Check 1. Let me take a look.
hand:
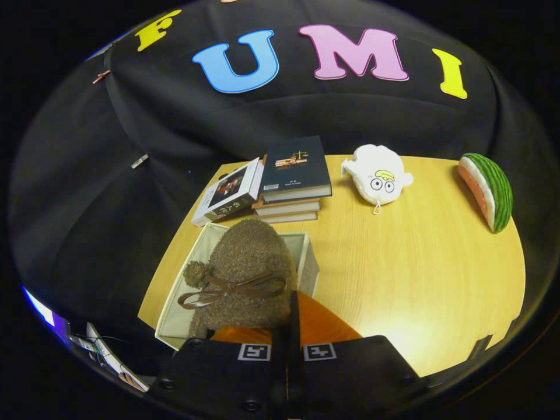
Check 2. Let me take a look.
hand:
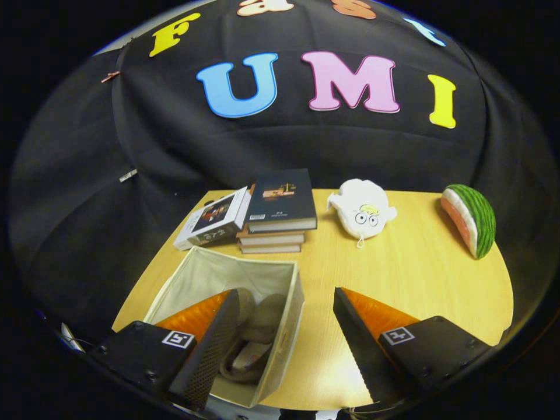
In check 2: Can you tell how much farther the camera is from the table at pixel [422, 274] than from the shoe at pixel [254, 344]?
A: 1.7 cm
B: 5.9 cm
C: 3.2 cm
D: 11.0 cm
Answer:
B
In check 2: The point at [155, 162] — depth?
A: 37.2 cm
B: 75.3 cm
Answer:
B
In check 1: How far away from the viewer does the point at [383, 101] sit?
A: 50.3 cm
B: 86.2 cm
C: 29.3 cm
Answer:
A
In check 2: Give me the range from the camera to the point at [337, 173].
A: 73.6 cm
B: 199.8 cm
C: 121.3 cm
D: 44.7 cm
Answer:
A
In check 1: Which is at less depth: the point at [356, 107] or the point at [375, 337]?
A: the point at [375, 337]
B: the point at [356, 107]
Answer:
A
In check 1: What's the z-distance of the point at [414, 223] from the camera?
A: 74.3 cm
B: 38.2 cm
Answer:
B
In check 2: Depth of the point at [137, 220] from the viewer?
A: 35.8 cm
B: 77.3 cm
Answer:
B
